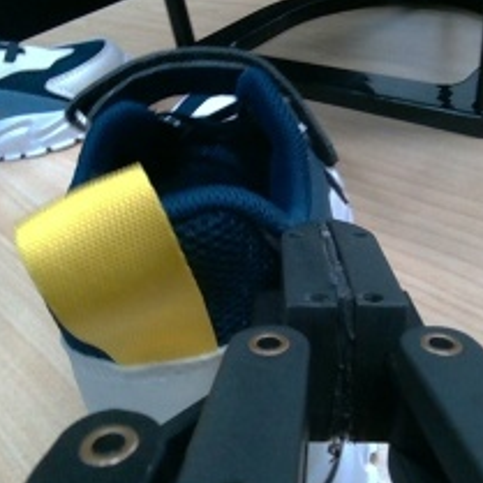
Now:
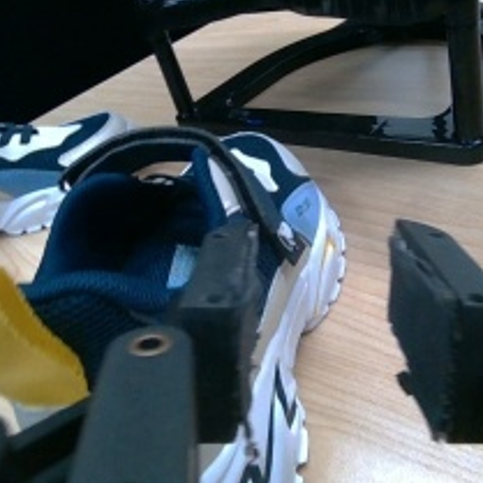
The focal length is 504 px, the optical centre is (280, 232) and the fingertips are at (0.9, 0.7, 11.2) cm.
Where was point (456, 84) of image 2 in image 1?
out of view
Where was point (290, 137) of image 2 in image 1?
[300, 90]
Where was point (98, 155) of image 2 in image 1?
[118, 79]
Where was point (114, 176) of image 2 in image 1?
[137, 106]
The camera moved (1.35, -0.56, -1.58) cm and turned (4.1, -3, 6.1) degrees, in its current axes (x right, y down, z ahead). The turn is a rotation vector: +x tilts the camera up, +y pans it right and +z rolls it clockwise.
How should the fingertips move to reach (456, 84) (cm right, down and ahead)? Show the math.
In image 1: out of view, so can't triangulate
Estimated depth ≈ 26.6 cm
Right of the camera = (x − centre x) × depth ÷ focal length = (456 − 280) × 26.6 ÷ 504 = 9.3 cm
Down from the camera = (y − centre y) × depth ÷ focal length = (84 − 232) × 26.6 ÷ 504 = -7.8 cm
Offset = (right, down, depth) − fingertips = (9.3, -7.8, 26.6) − (0.9, 0.7, 11.2) = (8.4, -8.5, 15.4) cm
Is that point where the fingertips would close? no
